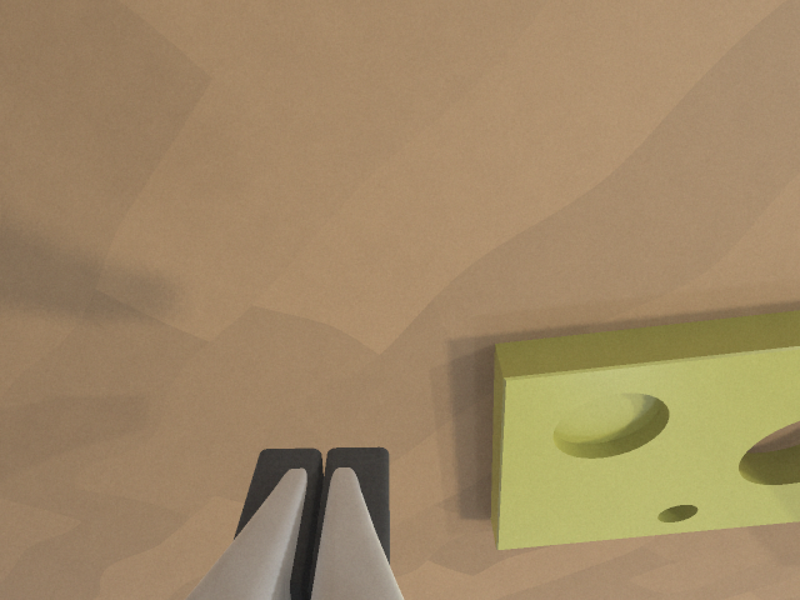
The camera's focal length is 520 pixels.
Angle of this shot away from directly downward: 42 degrees
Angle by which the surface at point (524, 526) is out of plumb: 90 degrees
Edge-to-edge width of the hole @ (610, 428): 3 cm
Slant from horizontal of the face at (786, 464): 90 degrees
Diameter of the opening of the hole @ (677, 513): 1 cm
